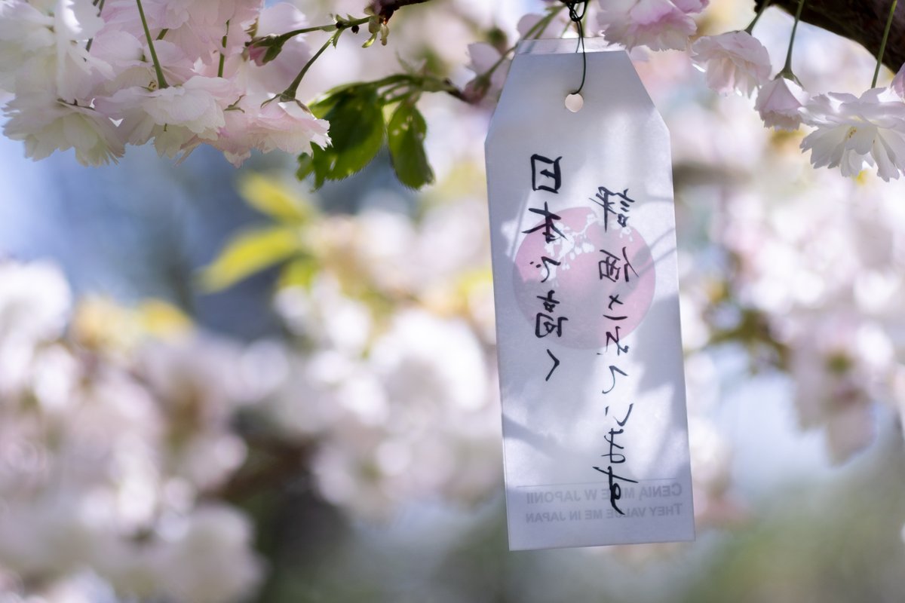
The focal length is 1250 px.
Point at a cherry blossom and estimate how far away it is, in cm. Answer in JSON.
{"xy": [732, 62], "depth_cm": 38.9}
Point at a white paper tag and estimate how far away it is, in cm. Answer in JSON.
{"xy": [587, 304], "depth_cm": 39.4}
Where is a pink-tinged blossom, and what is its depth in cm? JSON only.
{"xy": [171, 114], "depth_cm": 35.3}
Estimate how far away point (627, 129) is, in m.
0.40
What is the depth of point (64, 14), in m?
0.35
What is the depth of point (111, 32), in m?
0.36
